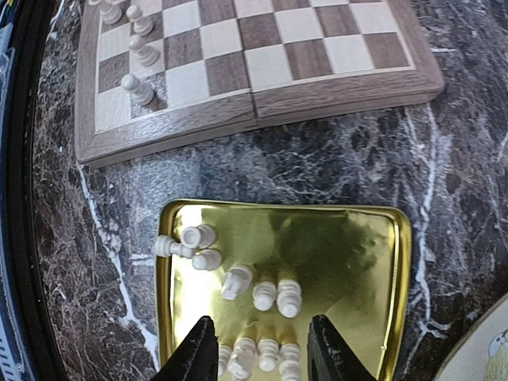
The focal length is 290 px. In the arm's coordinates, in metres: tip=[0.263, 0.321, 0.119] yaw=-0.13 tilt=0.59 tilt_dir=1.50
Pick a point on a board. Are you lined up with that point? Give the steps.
Board: pixel (259, 53)
Spot straight below the gripper: (269, 277)
Error right in the picture ≈ -0.005 m
Error up in the picture ≈ 0.153 m
Picture right, in the arm's axes = (cos(yaw), sin(yaw)) = (cos(-0.13), sin(-0.13)) = (0.992, -0.130)
Picture up, in the arm's axes = (-sin(yaw), cos(yaw)) = (0.130, 0.992)
Move = error right × picture right + error up × picture up = -0.005 × (0.992, -0.130) + 0.153 × (0.130, 0.992) = (0.015, 0.152) m
New position = tip + move = (0.263, 0.321) + (0.015, 0.152) = (0.278, 0.473) m
Length of the move = √(0.015² + 0.152²) = 0.153 m
Lined up (within 0.02 m)? 0.153 ≥ 0.02, so no
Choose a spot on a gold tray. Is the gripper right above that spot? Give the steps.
Gold tray: pixel (347, 253)
Spot straight below the gripper: (269, 277)
Error right in the picture ≈ 0.053 m
Error up in the picture ≈ 0.016 m
Picture right, in the arm's axes = (cos(yaw), sin(yaw)) = (cos(-0.13), sin(-0.13)) = (0.992, -0.130)
Picture up, in the arm's axes = (-sin(yaw), cos(yaw)) = (0.130, 0.992)
Move = error right × picture right + error up × picture up = 0.053 × (0.992, -0.130) + 0.016 × (0.130, 0.992) = (0.055, 0.009) m
New position = tip + move = (0.263, 0.321) + (0.055, 0.009) = (0.318, 0.330) m
Length of the move = √(0.055² + 0.009²) = 0.056 m
Lined up (within 0.02 m)? 0.056 ≥ 0.02, so no
